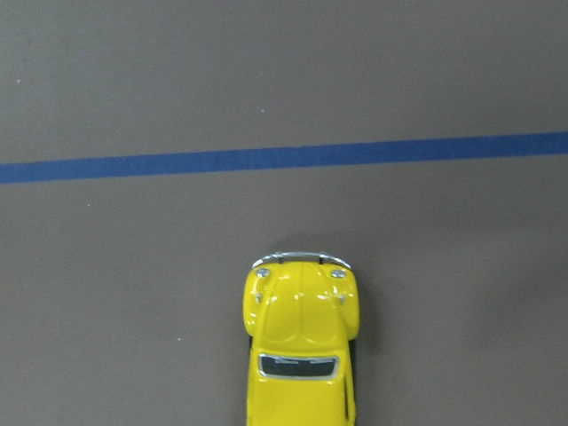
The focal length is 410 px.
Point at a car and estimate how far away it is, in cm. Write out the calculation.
Location: (300, 299)
Edge pixels: (249, 338), (354, 338)
Size in pixels = 354 − 249 = 105 px
Real size ≈ 4.3 cm
Depth = focal length × real size ÷ size in pixels = 410 × 4.3 ÷ 105 = 16.8 cm
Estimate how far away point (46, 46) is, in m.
0.206
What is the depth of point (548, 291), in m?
0.180
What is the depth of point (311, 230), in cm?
19.0
